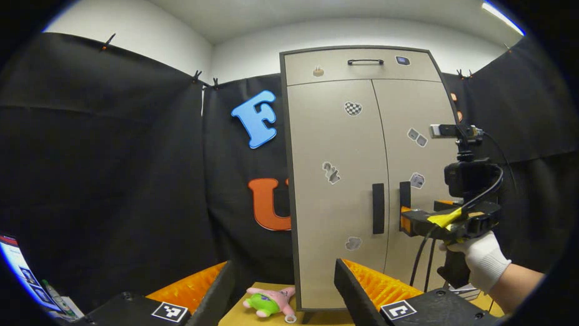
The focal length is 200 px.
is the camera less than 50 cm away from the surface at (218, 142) no
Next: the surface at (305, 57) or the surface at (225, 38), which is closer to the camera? the surface at (305, 57)
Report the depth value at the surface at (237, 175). 99.9 cm
